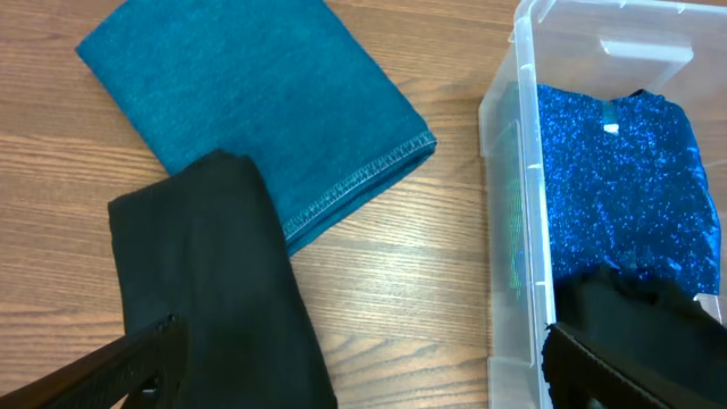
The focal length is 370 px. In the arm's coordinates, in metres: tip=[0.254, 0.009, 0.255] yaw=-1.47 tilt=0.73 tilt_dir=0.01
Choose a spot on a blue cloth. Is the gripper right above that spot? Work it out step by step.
Blue cloth: pixel (245, 77)
Spot straight below the gripper: (340, 314)
Gap right in the image ≈ -0.096 m
Gap up in the image ≈ 0.214 m
Image right, in the arm's axes = (cos(yaw), sin(yaw)) = (cos(-1.47), sin(-1.47)) = (0.101, -0.995)
Image up, in the arm's axes = (-sin(yaw), cos(yaw)) = (0.995, 0.101)
Move = gap right × image right + gap up × image up = -0.096 × (0.101, -0.995) + 0.214 × (0.995, 0.101) = (0.203, 0.117) m
Goal = tip + move = (0.254, 0.009) + (0.203, 0.117) = (0.457, 0.126) m
Distance to move = √(0.203² + 0.117²) = 0.234 m
Lined up (within 0.02 m)? 0.234 ≥ 0.02, so no
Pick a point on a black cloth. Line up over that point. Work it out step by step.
Black cloth: pixel (202, 263)
Spot straight below the gripper: (340, 314)
Gap right in the image ≈ -0.110 m
Gap up in the image ≈ 0.038 m
Image right, in the arm's axes = (cos(yaw), sin(yaw)) = (cos(-1.47), sin(-1.47)) = (0.101, -0.995)
Image up, in the arm's axes = (-sin(yaw), cos(yaw)) = (0.995, 0.101)
Move = gap right × image right + gap up × image up = -0.110 × (0.101, -0.995) + 0.038 × (0.995, 0.101) = (0.027, 0.113) m
Goal = tip + move = (0.254, 0.009) + (0.027, 0.113) = (0.281, 0.122) m
Distance to move = √(0.027² + 0.113²) = 0.116 m
Lined up to begin with (within 0.02 m)? 0.116 ≥ 0.02, so no
